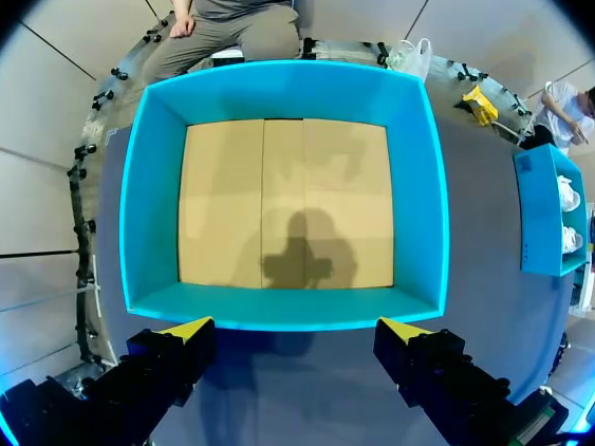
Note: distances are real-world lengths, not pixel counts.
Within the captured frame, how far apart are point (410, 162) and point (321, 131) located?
0.152m

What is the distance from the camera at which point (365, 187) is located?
0.344 m

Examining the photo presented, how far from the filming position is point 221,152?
0.344m

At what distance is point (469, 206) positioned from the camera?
350 mm

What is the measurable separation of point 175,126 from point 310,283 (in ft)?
1.115

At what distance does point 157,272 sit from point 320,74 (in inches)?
13.60

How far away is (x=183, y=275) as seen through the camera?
13.09 inches

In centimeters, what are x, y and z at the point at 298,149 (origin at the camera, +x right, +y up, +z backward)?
(0.2, 11.8, -34.6)

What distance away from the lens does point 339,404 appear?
0.322 meters

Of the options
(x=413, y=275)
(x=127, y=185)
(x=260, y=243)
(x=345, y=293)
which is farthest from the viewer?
(x=260, y=243)

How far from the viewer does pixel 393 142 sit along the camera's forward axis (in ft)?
1.071

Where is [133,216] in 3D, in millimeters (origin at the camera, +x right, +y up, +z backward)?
(-203, 12, -223)

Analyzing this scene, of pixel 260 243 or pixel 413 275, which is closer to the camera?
pixel 413 275

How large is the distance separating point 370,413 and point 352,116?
1.886ft

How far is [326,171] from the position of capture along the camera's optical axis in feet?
1.131

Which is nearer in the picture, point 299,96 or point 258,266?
point 299,96

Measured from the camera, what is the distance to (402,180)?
1.013 ft

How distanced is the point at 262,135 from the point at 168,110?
165 mm

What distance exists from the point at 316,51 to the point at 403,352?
1.677 m

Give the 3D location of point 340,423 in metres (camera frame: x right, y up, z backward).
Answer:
(0.091, -0.414, -0.318)

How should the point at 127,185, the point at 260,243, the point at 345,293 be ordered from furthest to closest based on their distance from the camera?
the point at 260,243, the point at 345,293, the point at 127,185

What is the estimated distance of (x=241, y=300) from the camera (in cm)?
26.9

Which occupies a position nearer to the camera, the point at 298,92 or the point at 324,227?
the point at 298,92
